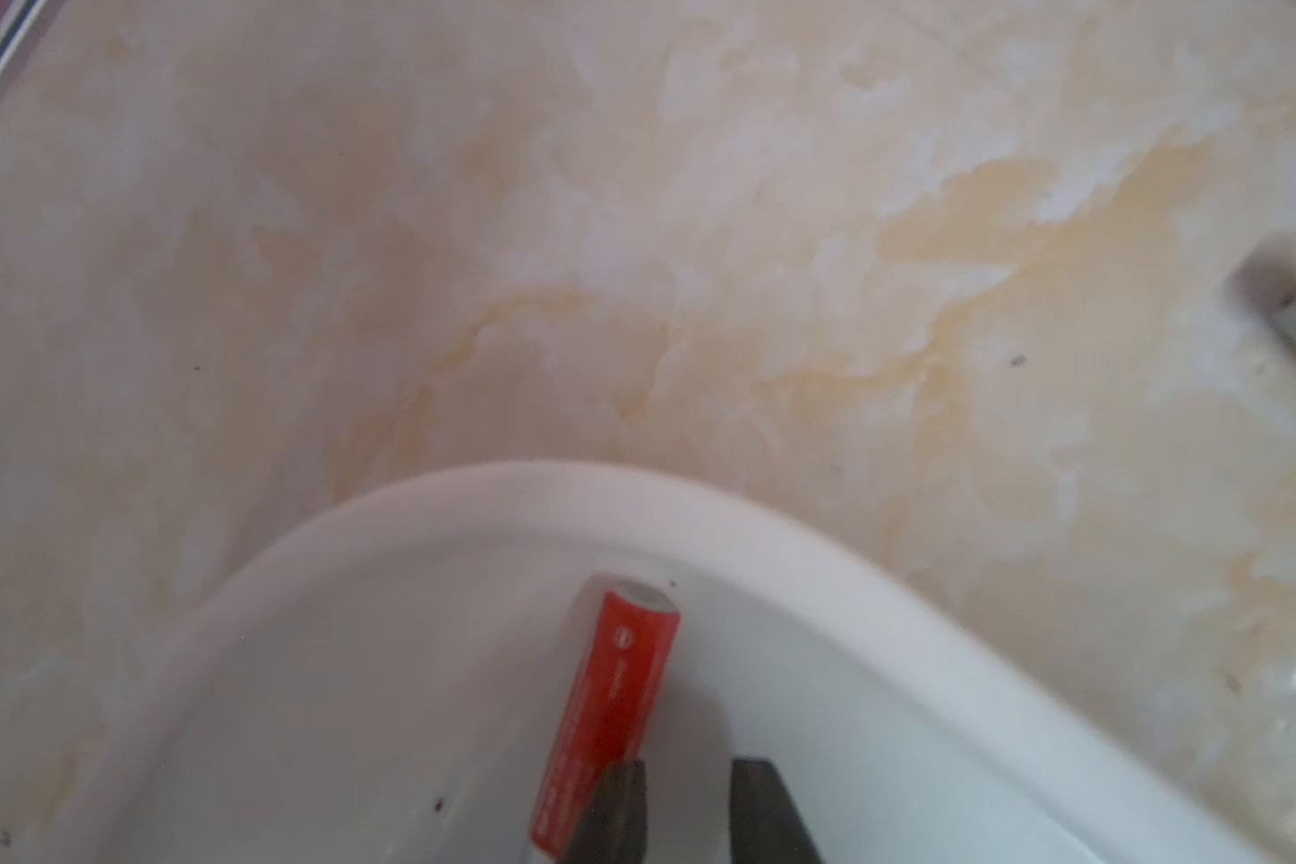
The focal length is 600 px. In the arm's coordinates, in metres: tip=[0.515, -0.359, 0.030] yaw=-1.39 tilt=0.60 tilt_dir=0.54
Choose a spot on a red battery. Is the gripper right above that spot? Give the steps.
Red battery: at (615, 688)
Spot straight below the gripper: (701, 755)
Offset right in the picture ≈ -0.014 m
Offset up in the picture ≈ 0.013 m
Picture right, in the arm's axes = (cos(yaw), sin(yaw)) = (cos(-1.39), sin(-1.39)) = (0.180, -0.984)
Picture up, in the arm's axes = (-sin(yaw), cos(yaw)) = (0.984, 0.180)
Move = offset right · picture right + offset up · picture up = -0.014 · (0.180, -0.984) + 0.013 · (0.984, 0.180) = (0.010, 0.016) m
New position = tip + move = (0.515, -0.359) + (0.010, 0.016) = (0.525, -0.343) m
Length of the move = √(0.010² + 0.016²) = 0.019 m
Lined up (within 0.02 m)? 0.019 < 0.02, so yes
